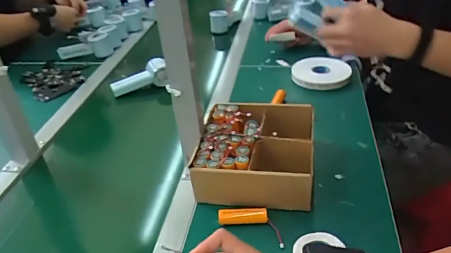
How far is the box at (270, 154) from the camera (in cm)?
65.5
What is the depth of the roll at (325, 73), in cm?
94.2
